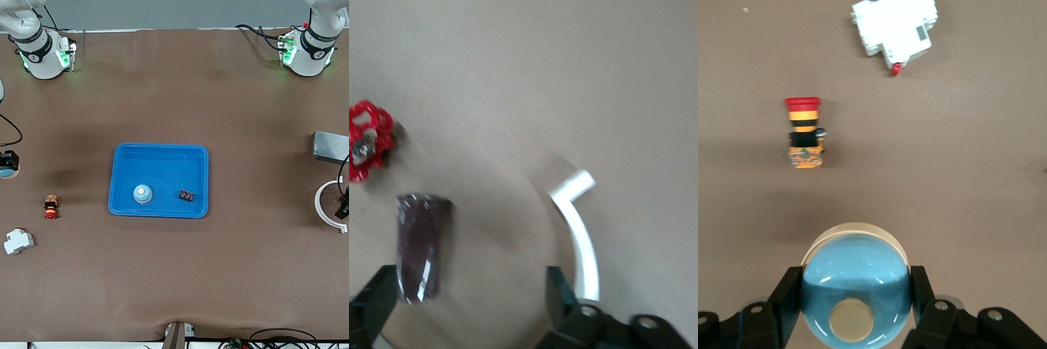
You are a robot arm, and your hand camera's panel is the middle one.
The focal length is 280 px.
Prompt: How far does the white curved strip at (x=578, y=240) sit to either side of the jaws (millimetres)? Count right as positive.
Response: 63

